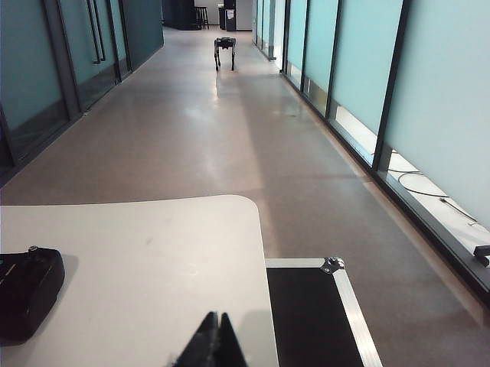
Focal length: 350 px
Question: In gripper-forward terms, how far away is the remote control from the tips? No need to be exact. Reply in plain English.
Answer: Approx. 18 cm.

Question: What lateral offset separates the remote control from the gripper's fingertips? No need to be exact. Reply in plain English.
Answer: Should be 22 cm to the left.

